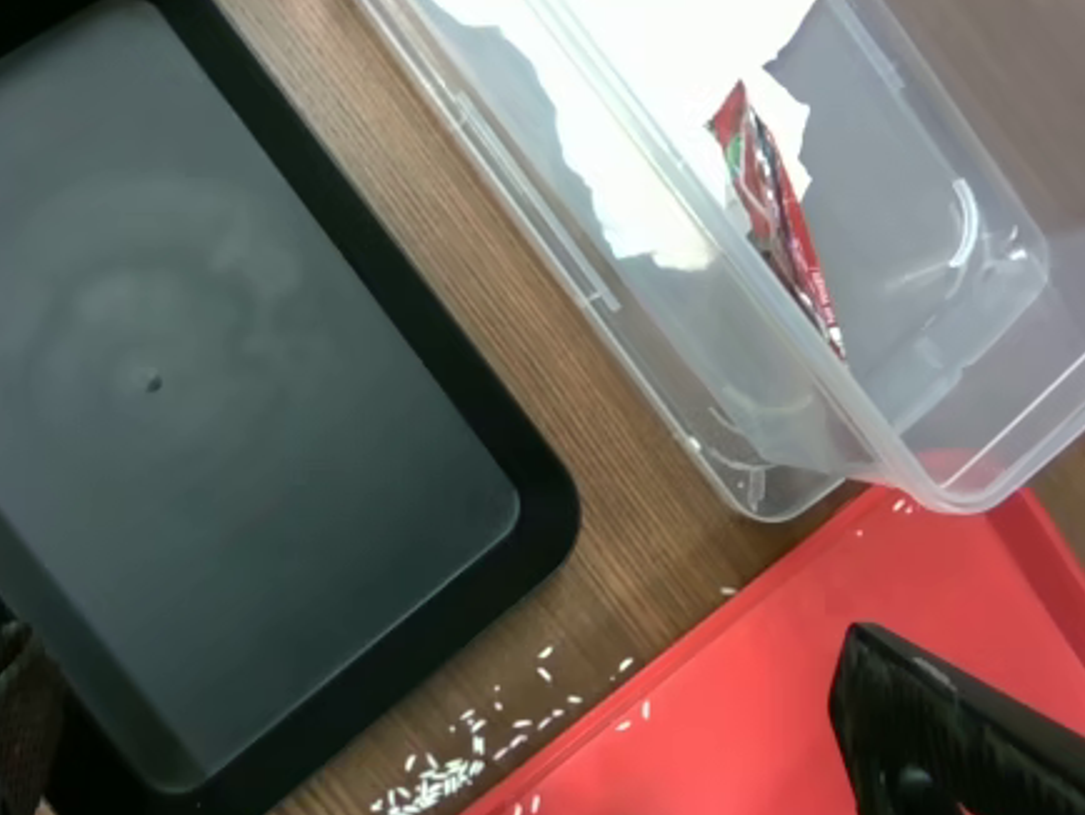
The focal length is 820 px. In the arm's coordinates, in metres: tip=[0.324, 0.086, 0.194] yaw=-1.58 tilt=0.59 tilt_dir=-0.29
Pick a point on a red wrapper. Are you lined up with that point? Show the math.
Red wrapper: pixel (781, 231)
Going straight down, the gripper lands at: (342, 531)
Gap right in the image ≈ 0.141 m
Gap up in the image ≈ 0.102 m
Image right, in the arm's axes = (cos(yaw), sin(yaw)) = (cos(-1.58), sin(-1.58)) = (-0.009, -1.000)
Image up, in the arm's axes = (-sin(yaw), cos(yaw)) = (1.000, -0.009)
Move = gap right × image right + gap up × image up = 0.141 × (-0.009, -1.000) + 0.102 × (1.000, -0.009) = (0.101, -0.142) m
Goal = tip + move = (0.324, 0.086) + (0.101, -0.142) = (0.425, -0.056) m
Distance to move = √(0.101² + (-0.142)²) = 0.174 m
Lined up (within 0.02 m)? 0.174 ≥ 0.02, so no
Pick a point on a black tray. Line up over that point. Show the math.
Black tray: pixel (121, 393)
Going straight down, the gripper lands at: (342, 531)
Gap right in the image ≈ -0.079 m
Gap up in the image ≈ 0.048 m
Image right, in the arm's axes = (cos(yaw), sin(yaw)) = (cos(-1.58), sin(-1.58)) = (-0.009, -1.000)
Image up, in the arm's axes = (-sin(yaw), cos(yaw)) = (1.000, -0.009)
Move = gap right × image right + gap up × image up = -0.079 × (-0.009, -1.000) + 0.048 × (1.000, -0.009) = (0.049, 0.079) m
Goal = tip + move = (0.324, 0.086) + (0.049, 0.079) = (0.373, 0.165) m
Distance to move = √(0.049² + 0.079²) = 0.093 m
Lined up before moving (within 0.02 m)? 0.093 ≥ 0.02, so no
